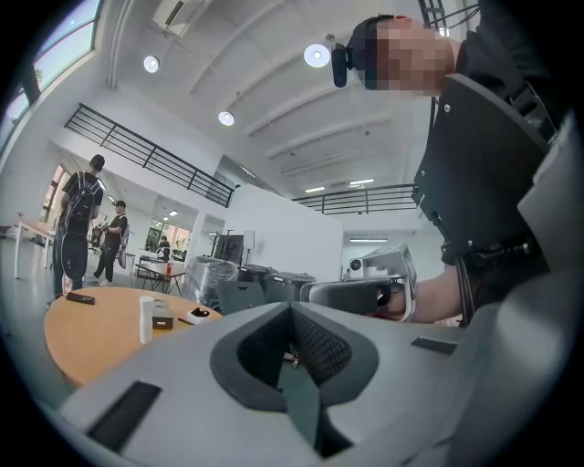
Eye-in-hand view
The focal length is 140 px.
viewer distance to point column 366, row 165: 7.1 m
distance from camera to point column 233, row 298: 1.4 m
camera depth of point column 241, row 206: 5.5 m
